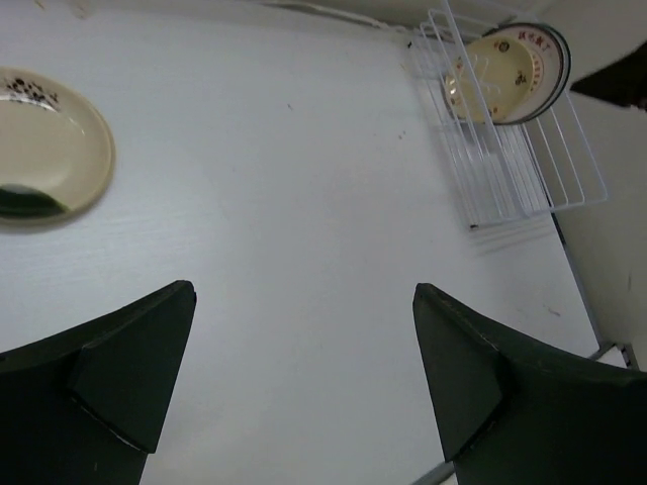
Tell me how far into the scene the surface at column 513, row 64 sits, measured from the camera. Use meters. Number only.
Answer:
0.697
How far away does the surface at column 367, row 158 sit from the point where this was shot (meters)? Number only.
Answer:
0.609
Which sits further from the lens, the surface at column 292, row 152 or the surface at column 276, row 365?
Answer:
surface at column 292, row 152
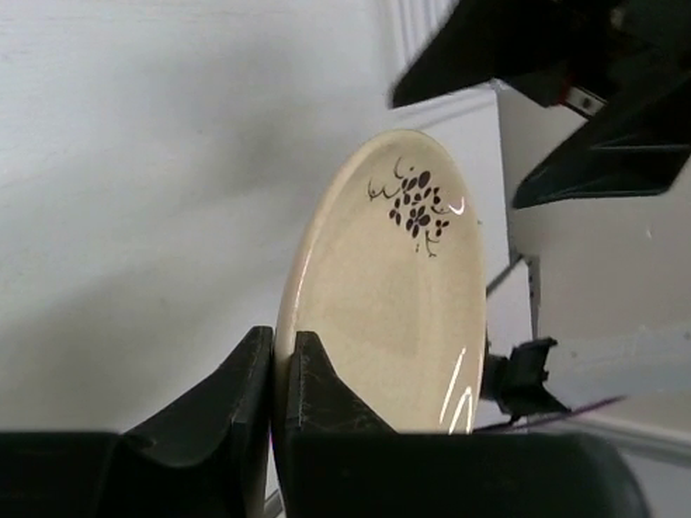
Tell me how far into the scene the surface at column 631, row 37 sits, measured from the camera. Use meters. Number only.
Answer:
0.268
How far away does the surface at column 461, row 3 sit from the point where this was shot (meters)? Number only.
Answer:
0.282
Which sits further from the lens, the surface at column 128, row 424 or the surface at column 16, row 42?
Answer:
surface at column 128, row 424
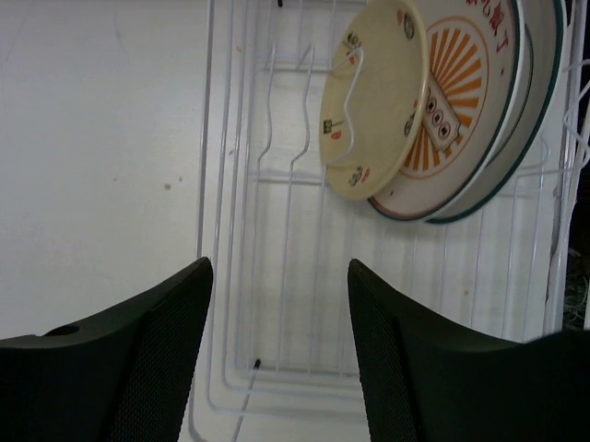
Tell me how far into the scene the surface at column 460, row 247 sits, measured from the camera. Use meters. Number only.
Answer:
0.360
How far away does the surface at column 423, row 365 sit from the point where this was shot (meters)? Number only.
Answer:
0.060
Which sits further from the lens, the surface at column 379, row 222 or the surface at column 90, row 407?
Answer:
surface at column 379, row 222
